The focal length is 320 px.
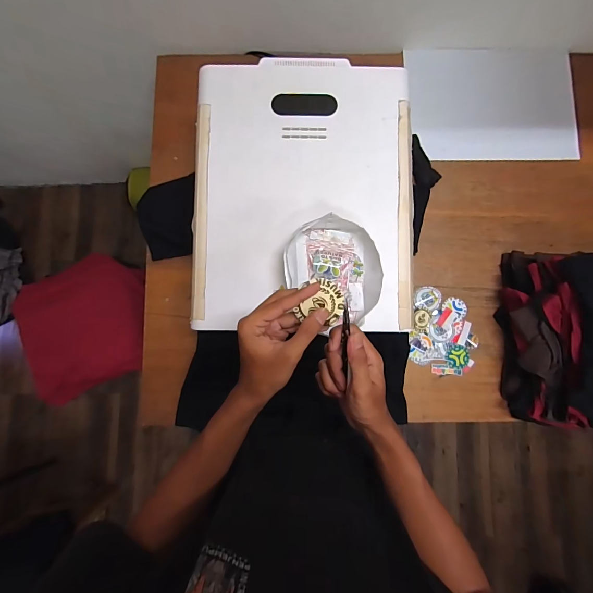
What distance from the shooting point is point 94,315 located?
929 millimetres

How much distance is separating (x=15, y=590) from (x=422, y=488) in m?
1.348

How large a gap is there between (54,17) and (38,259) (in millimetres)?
1014

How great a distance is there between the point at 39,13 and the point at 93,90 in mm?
273

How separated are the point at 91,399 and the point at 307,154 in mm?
1446

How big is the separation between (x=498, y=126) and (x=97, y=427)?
1.870 m

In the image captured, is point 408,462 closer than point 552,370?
Yes

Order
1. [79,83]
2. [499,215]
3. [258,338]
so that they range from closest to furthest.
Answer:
[258,338]
[499,215]
[79,83]

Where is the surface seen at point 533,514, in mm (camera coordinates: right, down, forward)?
(1090, 1004, 1451)

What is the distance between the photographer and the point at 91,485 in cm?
140.3

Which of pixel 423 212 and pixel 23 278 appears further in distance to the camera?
pixel 23 278

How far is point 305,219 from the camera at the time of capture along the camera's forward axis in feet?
1.897

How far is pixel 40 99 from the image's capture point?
134.2cm

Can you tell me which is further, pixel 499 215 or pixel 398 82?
pixel 499 215

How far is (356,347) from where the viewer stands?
0.350 metres

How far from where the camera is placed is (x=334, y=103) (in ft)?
1.942

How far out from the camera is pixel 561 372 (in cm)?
61.0

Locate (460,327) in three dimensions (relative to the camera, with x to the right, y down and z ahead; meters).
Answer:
(0.376, 0.071, 0.722)

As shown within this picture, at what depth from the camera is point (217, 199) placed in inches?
22.71

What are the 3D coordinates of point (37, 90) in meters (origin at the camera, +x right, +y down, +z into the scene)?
(-1.087, -0.863, 1.325)

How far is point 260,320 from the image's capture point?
0.348m

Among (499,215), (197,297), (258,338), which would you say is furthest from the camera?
(499,215)

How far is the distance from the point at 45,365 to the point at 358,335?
0.977 m
